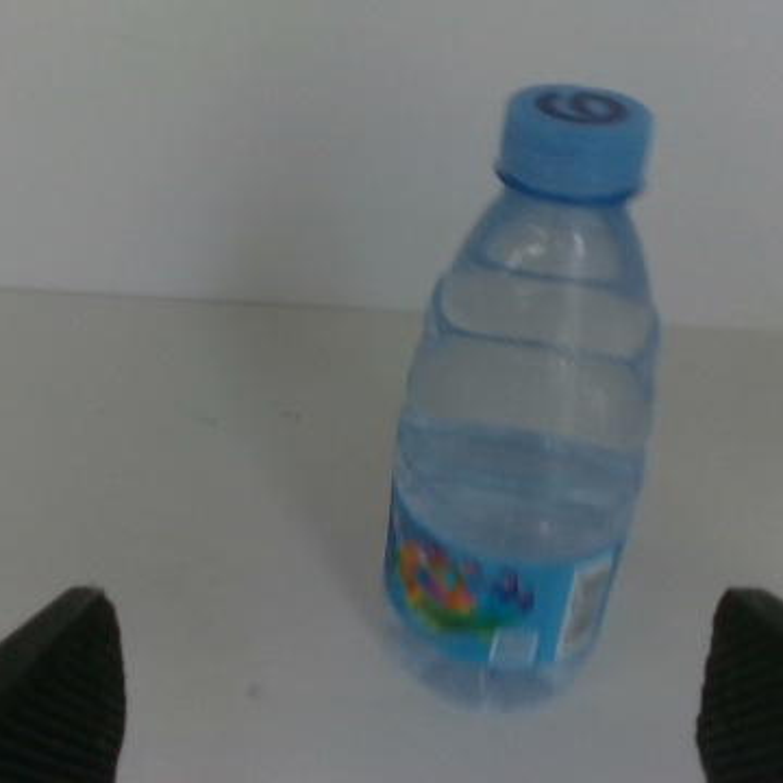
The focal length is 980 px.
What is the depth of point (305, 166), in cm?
43.5
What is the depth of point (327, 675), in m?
0.291
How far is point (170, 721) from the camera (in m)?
0.274
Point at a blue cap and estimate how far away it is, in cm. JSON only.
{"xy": [575, 140], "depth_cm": 19.8}
